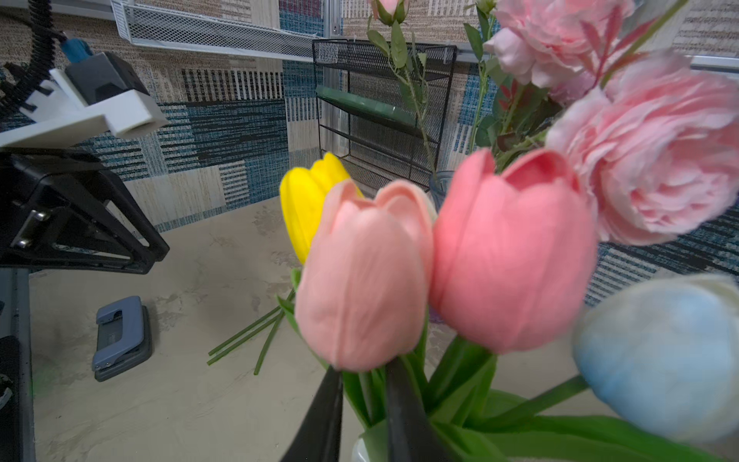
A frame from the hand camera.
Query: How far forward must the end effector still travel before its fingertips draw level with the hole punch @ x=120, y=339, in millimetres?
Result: 192
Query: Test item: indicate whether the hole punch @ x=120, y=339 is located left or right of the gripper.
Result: left
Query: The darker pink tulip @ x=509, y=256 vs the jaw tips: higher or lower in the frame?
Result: higher
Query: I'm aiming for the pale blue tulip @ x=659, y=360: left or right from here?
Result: right
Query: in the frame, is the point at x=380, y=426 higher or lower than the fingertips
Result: lower
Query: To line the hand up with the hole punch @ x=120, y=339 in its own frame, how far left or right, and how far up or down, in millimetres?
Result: 343 left and 201 down
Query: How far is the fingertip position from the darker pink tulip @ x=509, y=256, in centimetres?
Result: 6.8
